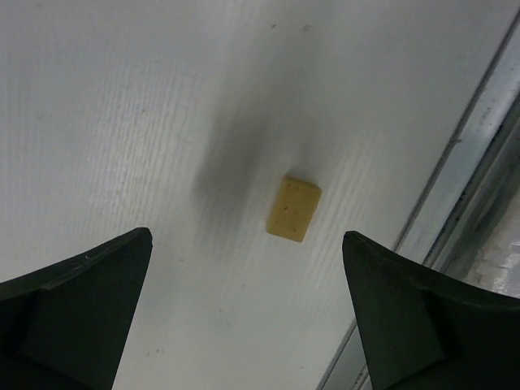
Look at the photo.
Operator: How wide does the beige eraser measure?
(A) 3.4 centimetres
(B) 2.2 centimetres
Robot: B
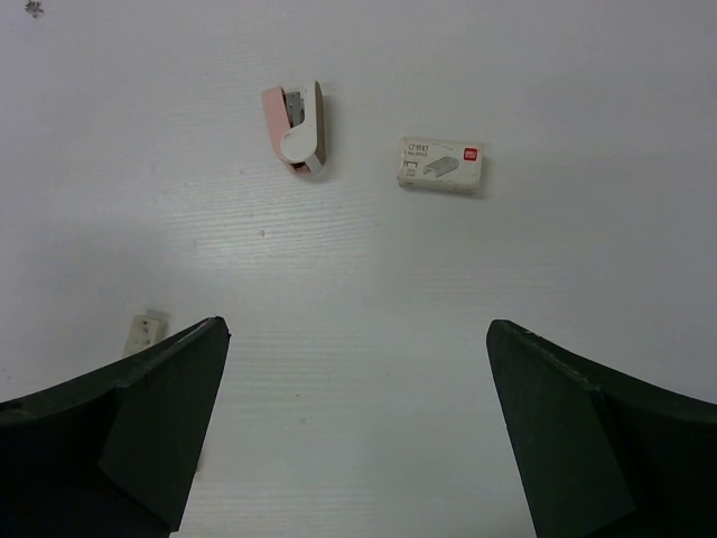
Operator: How wide does the pink-white correction tape measure?
(A) 2.0 centimetres
(B) 1.0 centimetres
(C) 3.7 centimetres
(D) 0.6 centimetres
Robot: C
